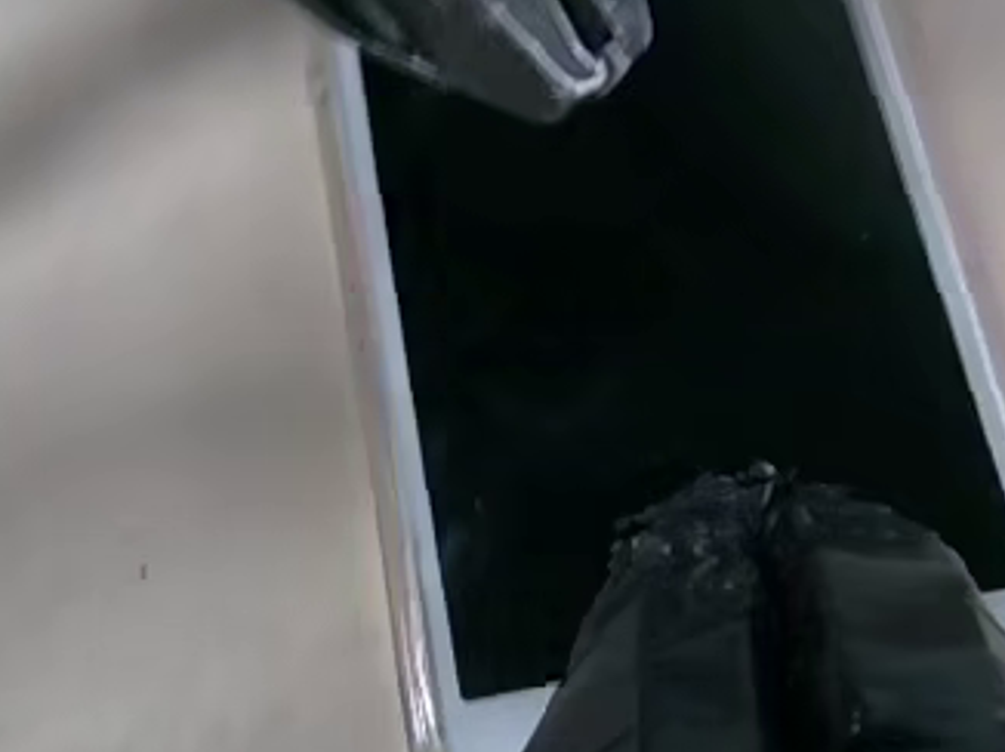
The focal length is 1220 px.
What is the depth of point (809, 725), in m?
0.064
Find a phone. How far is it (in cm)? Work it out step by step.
Pixel: (565, 380)
Opposite edges: (357, 346), (944, 217)
Span in pixels = √((944 − 357)² + (346 − 217)²) = 601 px
Physical span ≈ 5.9 cm
Depth = focal length × physical span / span in pixels = 1220 × 5.9 / 601 = 12.0 cm
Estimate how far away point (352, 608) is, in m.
0.112
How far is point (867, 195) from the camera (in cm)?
12.2
